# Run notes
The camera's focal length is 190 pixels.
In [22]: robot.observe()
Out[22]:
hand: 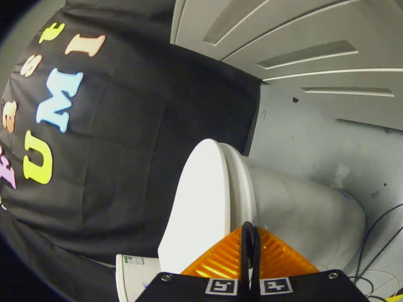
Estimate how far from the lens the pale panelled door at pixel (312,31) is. 14.5cm
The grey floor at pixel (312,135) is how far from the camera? 69.6cm
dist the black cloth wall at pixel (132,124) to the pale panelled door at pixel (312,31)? 98.6cm
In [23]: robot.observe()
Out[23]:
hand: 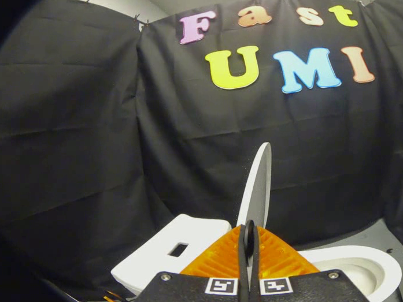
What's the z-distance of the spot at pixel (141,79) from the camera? 118.2cm
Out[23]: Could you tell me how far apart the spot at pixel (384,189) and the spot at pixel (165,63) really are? 179.9cm
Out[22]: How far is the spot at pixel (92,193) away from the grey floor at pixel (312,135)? 120.1cm
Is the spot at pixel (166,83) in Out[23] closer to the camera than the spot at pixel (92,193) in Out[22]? no
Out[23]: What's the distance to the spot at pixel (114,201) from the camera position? 98.3cm
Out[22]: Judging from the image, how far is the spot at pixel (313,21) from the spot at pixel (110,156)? 107.2cm
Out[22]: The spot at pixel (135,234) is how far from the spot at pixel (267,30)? 125.9cm
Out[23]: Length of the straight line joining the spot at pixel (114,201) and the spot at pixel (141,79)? 89.9cm
